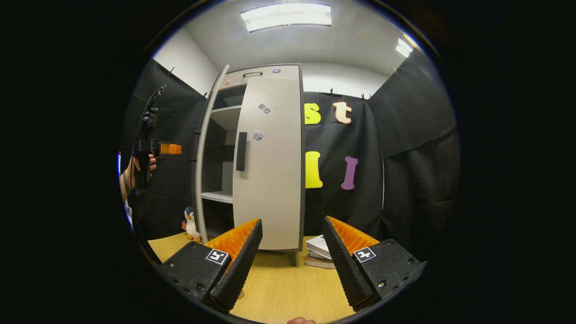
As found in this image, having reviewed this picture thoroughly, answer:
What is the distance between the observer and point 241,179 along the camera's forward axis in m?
0.41

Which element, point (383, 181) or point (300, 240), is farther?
point (383, 181)

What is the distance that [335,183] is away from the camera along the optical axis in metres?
1.04

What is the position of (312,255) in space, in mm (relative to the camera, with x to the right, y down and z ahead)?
(101, 393, 457)

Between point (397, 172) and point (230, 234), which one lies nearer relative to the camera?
point (230, 234)

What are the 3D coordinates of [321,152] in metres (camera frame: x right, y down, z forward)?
(0.263, -0.179, 1.040)

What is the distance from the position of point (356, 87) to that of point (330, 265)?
5.717 ft

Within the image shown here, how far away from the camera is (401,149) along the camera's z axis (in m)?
0.70

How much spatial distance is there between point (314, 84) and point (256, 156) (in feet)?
4.00

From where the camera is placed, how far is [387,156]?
0.90 m

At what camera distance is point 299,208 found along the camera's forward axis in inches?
16.66

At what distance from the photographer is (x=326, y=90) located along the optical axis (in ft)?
3.49

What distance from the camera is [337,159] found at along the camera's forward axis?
104.4 cm

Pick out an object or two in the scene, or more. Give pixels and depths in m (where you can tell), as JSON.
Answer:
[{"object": "penguin", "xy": [191, 223], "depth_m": 0.519}, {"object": "bench", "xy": [284, 287]}, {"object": "cabinet", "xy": [252, 158], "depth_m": 0.417}, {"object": "white shelf", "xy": [218, 195]}]

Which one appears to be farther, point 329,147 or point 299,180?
point 329,147

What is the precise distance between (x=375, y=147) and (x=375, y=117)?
350mm

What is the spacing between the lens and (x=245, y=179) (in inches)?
16.20

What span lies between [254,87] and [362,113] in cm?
107.1
